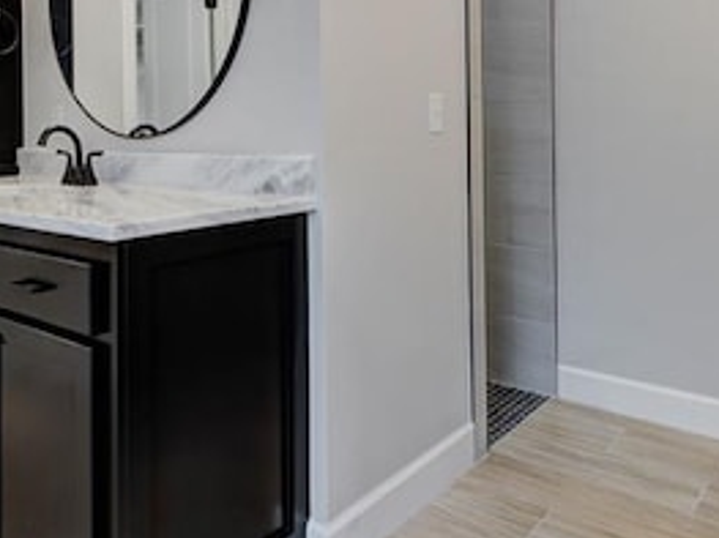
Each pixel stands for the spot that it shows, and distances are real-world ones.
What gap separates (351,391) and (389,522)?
40 cm

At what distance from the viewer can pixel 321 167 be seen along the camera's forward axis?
5.72ft

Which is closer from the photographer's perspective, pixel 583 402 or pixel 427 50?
pixel 427 50

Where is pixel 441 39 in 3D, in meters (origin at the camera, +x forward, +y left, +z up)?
(2.13, -0.24, 0.69)

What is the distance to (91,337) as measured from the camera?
4.47ft

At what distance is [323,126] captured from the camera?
1.72 m

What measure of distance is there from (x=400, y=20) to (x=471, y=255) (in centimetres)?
80

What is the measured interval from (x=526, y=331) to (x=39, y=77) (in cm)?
206

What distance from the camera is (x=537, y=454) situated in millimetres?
2542

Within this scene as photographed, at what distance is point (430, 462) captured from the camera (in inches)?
88.4

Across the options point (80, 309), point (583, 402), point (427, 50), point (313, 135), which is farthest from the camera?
point (583, 402)

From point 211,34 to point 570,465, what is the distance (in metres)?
1.70

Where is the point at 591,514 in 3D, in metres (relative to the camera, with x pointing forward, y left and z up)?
(2.19, -0.61, -0.64)

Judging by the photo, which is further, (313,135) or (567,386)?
(567,386)

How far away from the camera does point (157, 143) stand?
2.05m

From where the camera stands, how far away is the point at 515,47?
2.84 m

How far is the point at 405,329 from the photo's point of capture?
6.89 feet

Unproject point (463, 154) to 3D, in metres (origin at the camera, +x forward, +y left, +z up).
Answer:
(2.30, -0.32, 0.37)

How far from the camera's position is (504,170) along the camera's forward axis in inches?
117

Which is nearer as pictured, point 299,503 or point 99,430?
point 99,430

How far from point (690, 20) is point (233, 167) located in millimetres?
1669

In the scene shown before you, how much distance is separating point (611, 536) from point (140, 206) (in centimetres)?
147

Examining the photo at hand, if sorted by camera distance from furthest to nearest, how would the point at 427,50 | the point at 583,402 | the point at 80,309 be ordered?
the point at 583,402 > the point at 427,50 > the point at 80,309
